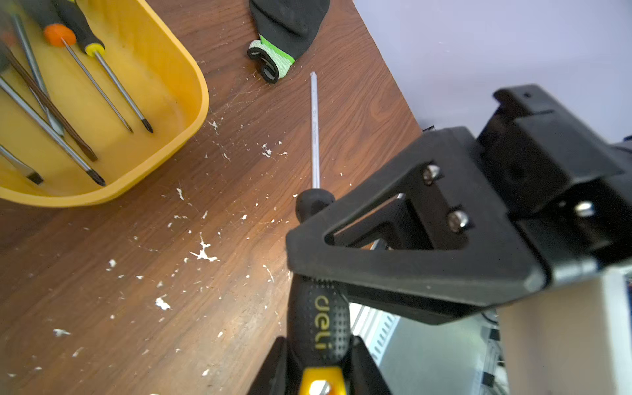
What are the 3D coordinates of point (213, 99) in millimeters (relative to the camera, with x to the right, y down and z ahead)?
(-127, -132, 274)

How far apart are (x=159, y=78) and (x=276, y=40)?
0.563ft

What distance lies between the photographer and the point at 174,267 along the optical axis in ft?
0.754

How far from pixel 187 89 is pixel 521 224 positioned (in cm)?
27.3

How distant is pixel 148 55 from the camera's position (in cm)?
21.8

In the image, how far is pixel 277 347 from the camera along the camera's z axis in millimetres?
85

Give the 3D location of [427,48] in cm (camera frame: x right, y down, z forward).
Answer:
(24.3, -33.7, 48.4)

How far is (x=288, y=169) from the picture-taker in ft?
1.058

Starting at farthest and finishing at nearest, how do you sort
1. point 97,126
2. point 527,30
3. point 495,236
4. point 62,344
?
point 527,30
point 97,126
point 62,344
point 495,236

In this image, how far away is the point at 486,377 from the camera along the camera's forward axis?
582 mm

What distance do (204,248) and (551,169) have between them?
0.272 meters

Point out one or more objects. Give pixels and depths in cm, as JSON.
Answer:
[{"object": "screwdriver", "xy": [319, 307], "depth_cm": 8.2}]

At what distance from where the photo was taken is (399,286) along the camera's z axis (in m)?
0.077

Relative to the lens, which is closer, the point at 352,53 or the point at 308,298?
the point at 308,298

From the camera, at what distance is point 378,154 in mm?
449

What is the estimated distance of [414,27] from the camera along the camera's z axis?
470mm

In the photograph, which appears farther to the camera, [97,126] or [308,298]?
[97,126]

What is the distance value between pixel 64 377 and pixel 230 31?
382 mm
